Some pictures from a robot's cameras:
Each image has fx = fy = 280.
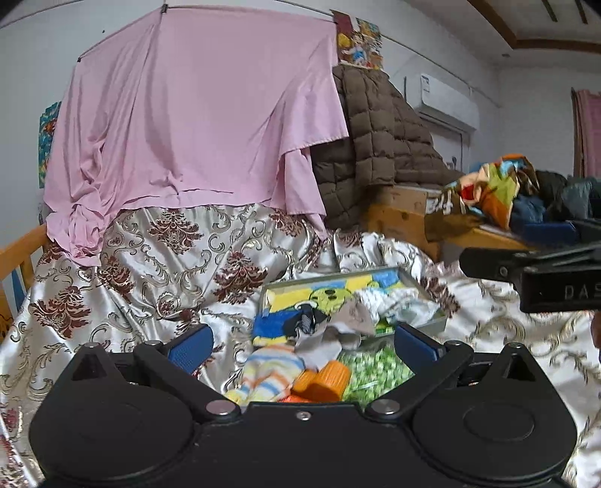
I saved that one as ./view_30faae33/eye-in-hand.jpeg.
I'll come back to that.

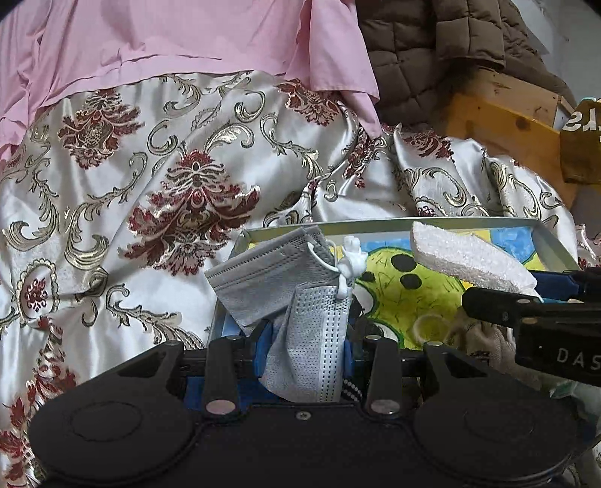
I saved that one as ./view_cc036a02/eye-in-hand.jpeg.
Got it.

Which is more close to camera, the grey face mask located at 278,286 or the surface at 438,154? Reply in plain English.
The grey face mask located at 278,286, by the look of it.

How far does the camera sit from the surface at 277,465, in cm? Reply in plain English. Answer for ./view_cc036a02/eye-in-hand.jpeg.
It's 4cm away.

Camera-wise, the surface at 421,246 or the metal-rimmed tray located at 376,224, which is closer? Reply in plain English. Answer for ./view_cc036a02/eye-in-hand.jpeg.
The surface at 421,246 is closer.

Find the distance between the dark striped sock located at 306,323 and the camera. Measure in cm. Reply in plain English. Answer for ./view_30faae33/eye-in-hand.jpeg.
Somewhere near 52cm.

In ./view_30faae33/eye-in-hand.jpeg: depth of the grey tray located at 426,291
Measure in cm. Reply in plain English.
Approximately 56cm.

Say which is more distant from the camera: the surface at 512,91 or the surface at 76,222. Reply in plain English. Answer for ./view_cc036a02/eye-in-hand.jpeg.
The surface at 512,91, it's more distant.

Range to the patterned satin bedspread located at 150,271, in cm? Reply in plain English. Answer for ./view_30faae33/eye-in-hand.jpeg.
The depth is 61cm.

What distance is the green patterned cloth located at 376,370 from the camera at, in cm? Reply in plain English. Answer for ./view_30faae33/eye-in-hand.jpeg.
I'd say 38cm.

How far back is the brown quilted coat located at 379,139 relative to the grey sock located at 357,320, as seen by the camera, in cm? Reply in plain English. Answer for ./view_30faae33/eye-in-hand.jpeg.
Close to 36cm.

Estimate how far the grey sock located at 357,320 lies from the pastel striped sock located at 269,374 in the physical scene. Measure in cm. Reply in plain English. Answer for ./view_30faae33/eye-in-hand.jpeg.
Somewhere around 20cm.

